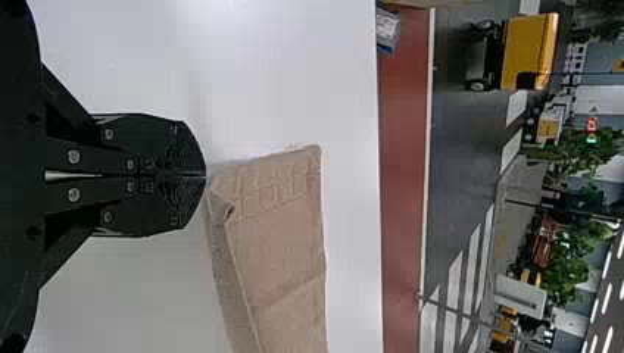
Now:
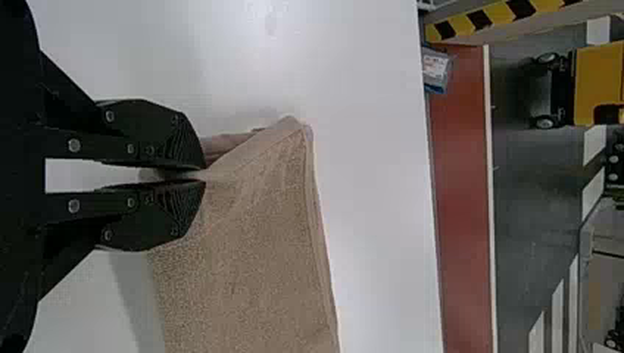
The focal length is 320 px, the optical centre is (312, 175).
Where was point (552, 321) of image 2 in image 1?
[468, 257]
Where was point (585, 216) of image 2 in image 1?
[502, 171]
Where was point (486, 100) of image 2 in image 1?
[429, 62]
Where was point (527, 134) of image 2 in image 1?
[462, 96]
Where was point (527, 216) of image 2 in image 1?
[456, 170]
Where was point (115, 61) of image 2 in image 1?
[172, 26]
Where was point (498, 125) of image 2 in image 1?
[438, 86]
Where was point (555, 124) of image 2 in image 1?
[486, 87]
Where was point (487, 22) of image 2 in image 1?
out of view
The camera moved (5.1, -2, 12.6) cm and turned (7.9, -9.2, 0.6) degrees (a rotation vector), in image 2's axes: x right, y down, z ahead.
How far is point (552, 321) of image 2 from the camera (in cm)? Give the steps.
Match in image 1: (468, 257)
Lens distortion: small
Corrected for the turn = (468, 257) rotated by (-7.9, 9.2, -0.6) degrees = (549, 315)
Disparity in y = 315 - 321 = -6 px, too small to triangulate
Depth by eye ~ 422.5 cm
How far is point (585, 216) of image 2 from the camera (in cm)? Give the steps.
Match in image 1: (502, 171)
Lens distortion: small
Corrected for the turn = (502, 171) rotated by (-7.9, 9.2, -0.6) degrees = (582, 215)
Disparity in x = 582 - 585 = -3 px, too small to triangulate
Depth by eye ~ 532.7 cm
